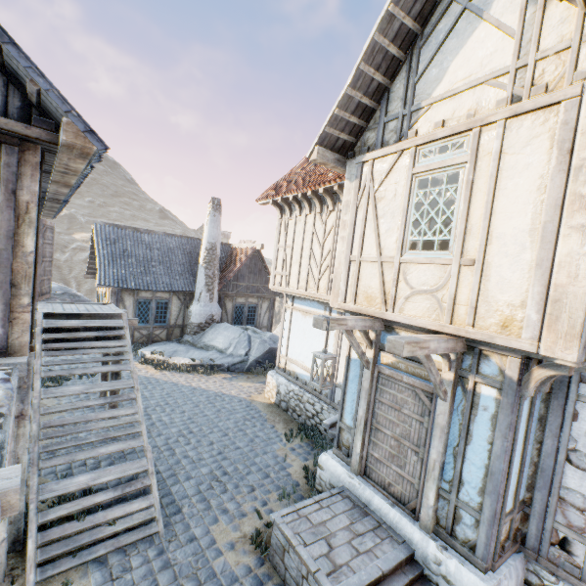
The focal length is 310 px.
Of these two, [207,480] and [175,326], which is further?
[175,326]

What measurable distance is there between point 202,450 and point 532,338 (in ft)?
24.1

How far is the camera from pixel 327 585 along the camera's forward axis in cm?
387

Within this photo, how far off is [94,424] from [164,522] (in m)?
2.25

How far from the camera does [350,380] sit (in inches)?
246

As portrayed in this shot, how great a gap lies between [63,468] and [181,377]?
5.97 m

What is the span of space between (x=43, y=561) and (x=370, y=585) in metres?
4.53

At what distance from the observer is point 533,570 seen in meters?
4.25

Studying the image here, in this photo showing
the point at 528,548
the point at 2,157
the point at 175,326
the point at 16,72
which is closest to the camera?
the point at 16,72

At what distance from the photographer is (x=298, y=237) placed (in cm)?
974

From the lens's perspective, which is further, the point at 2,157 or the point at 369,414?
the point at 369,414

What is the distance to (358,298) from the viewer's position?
5950mm

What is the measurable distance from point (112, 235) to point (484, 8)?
16.7m

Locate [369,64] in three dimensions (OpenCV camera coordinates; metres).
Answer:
(1.34, -4.00, 5.50)

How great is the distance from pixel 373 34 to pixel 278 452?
899cm

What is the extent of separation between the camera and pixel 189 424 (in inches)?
352

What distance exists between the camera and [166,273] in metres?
16.7

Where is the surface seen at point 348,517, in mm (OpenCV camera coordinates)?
(919, 3681, 5091)

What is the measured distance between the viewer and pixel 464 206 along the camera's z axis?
4369mm

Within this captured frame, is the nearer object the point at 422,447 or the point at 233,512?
the point at 422,447

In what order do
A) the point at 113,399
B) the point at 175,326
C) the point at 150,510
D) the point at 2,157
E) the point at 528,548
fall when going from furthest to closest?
the point at 175,326 > the point at 113,399 > the point at 150,510 > the point at 528,548 > the point at 2,157

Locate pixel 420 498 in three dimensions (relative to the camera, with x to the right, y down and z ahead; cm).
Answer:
(197, 318, 478)

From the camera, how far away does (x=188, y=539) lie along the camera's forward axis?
5.19 metres
